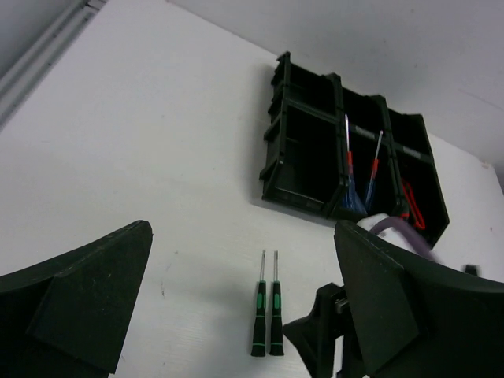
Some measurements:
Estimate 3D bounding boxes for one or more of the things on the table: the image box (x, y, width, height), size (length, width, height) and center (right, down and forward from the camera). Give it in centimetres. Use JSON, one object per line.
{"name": "black plastic storage bin", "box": [260, 103, 86, 113], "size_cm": [17.4, 12.4, 7.6], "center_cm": [7.9, -5.0, 53.1]}

